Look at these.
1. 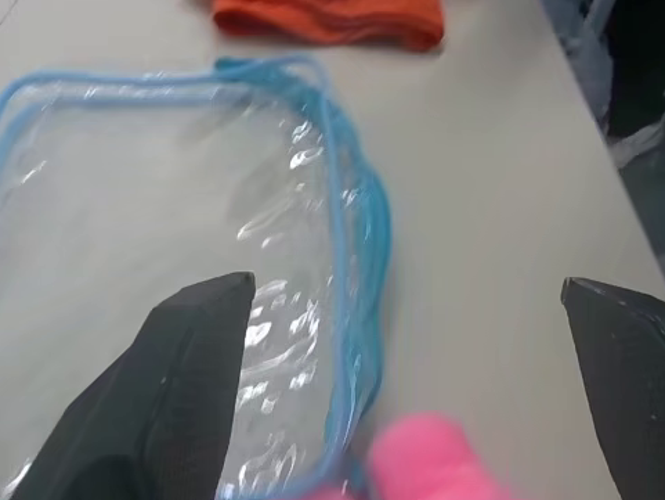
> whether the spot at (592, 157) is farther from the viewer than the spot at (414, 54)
No.
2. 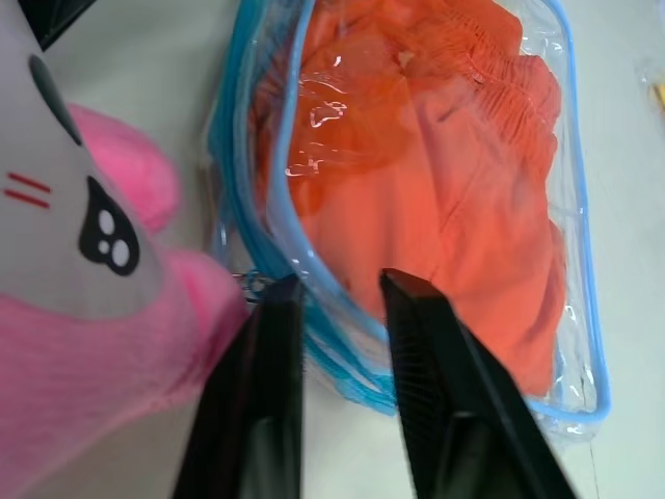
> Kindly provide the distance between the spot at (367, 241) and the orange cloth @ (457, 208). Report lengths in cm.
4.2 cm.
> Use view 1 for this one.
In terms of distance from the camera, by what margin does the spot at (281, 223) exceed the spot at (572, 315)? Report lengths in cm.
18.6 cm.
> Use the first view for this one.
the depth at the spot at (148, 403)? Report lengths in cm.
6.3 cm.
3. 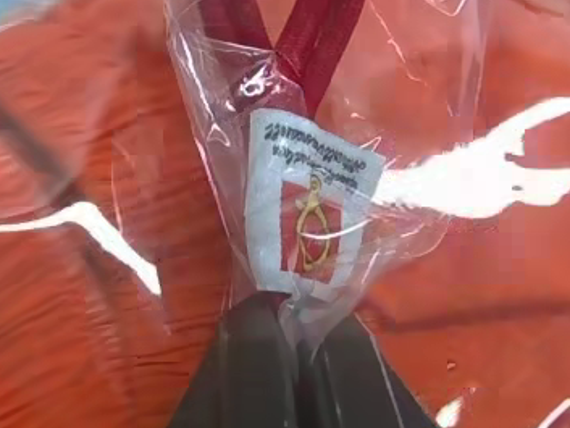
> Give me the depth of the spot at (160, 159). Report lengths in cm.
11.1 cm.
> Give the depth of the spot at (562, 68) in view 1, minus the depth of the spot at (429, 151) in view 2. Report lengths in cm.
23.6 cm.
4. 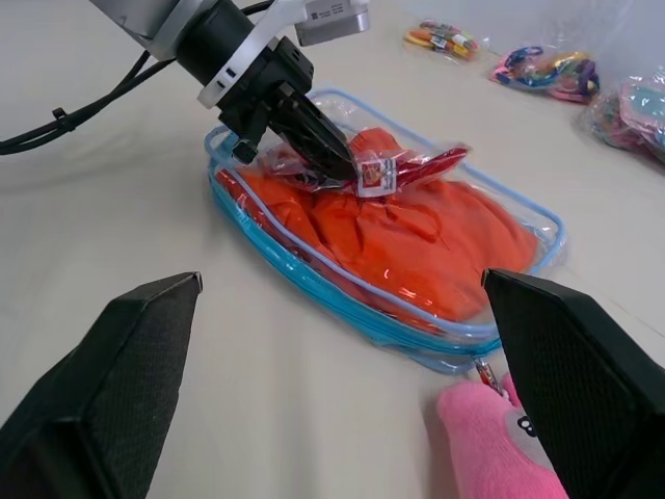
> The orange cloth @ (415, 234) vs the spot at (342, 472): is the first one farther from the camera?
Yes.
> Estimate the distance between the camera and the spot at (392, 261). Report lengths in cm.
25.1 cm.
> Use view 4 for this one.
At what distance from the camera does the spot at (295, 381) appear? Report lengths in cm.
23.1 cm.
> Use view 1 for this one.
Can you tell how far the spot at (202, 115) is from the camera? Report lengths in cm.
34.4 cm.
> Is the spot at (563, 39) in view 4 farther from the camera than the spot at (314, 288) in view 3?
Yes.
